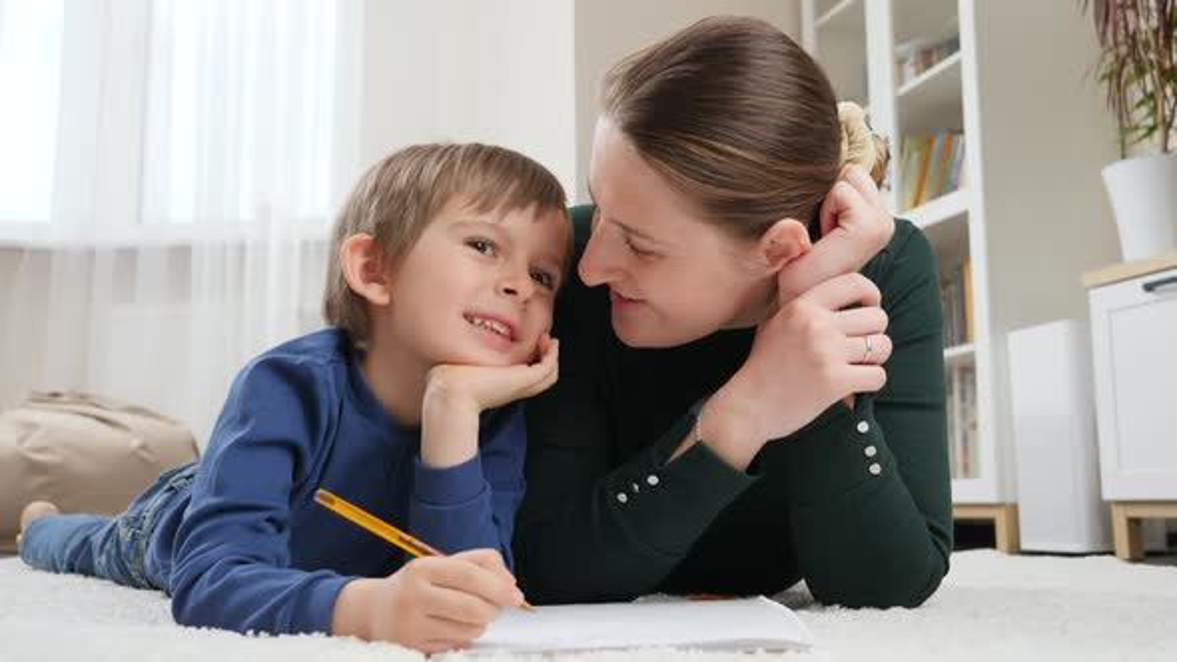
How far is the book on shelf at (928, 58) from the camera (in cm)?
306.2
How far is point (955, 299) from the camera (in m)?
2.916
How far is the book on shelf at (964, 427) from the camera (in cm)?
285.4
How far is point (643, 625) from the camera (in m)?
0.786
